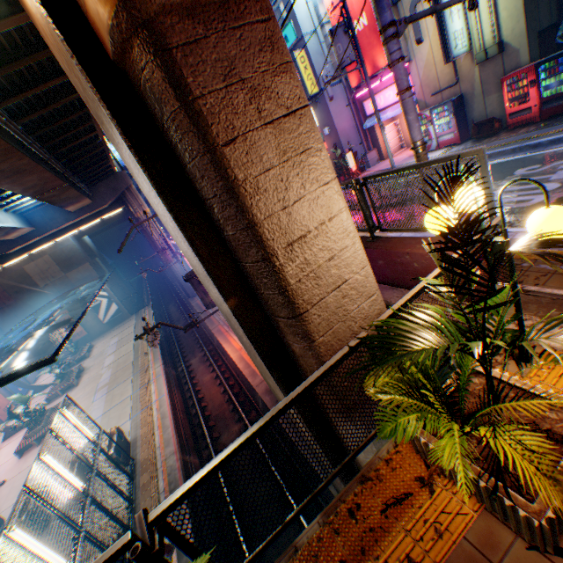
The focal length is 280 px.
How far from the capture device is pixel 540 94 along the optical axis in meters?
10.8

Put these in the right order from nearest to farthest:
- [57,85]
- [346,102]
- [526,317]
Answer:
[526,317] → [57,85] → [346,102]

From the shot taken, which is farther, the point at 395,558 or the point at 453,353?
the point at 395,558

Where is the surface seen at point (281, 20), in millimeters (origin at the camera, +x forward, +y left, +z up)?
(18156, -28, 16823)

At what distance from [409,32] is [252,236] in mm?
17439

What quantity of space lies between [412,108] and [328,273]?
3421 mm

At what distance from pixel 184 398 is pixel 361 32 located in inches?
974

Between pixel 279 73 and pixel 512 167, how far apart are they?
9936 millimetres

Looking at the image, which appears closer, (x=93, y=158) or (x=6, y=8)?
(x=6, y=8)

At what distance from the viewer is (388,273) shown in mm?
5574

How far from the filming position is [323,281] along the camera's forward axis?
338 cm

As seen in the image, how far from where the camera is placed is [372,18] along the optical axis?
14664mm

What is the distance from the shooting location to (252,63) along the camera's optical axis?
2.64 m

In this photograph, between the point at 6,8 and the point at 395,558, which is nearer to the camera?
the point at 395,558

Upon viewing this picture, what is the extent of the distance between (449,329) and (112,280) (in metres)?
49.7

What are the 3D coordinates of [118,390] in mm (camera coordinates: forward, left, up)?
(21703, 12581, -8376)

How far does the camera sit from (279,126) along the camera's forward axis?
284 cm

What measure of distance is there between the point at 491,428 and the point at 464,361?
1.83 feet

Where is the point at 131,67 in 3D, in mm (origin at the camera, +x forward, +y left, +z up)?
(2613, 1392, 1989)

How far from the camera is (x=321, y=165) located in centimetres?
313

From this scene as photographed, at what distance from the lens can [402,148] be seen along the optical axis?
20.3 m

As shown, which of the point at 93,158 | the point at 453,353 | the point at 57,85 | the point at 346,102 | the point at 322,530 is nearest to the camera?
the point at 453,353

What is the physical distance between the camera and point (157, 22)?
7.44ft
